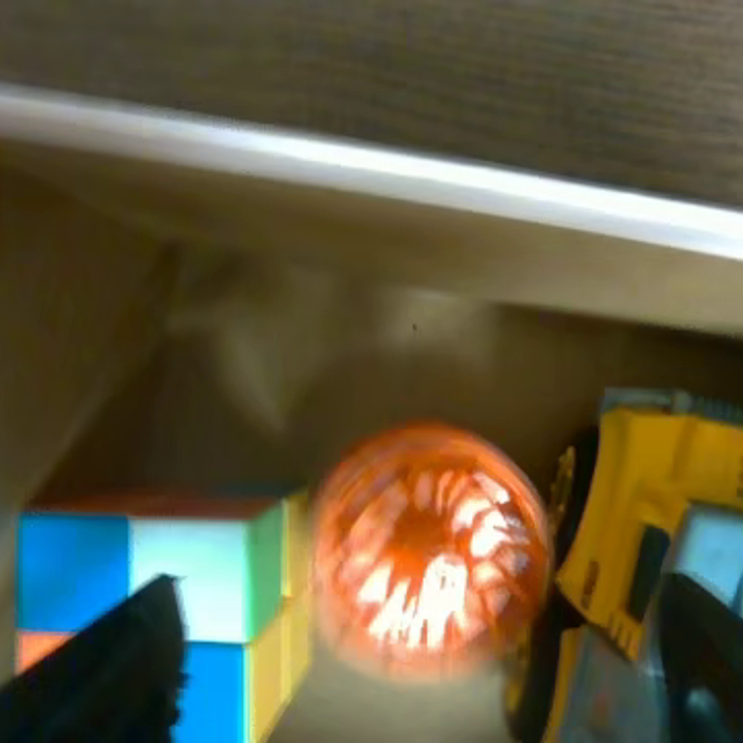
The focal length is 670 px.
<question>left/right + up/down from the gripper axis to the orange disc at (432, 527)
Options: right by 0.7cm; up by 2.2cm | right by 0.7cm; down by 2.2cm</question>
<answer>right by 0.7cm; down by 2.2cm</answer>
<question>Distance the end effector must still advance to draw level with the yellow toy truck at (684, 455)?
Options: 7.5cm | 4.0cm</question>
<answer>4.0cm</answer>
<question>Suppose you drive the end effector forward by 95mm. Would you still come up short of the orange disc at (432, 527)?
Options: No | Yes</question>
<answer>No</answer>
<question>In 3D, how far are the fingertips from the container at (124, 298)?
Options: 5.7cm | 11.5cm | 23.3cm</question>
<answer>11.5cm</answer>
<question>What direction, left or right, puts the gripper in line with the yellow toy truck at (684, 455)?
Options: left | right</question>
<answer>right</answer>
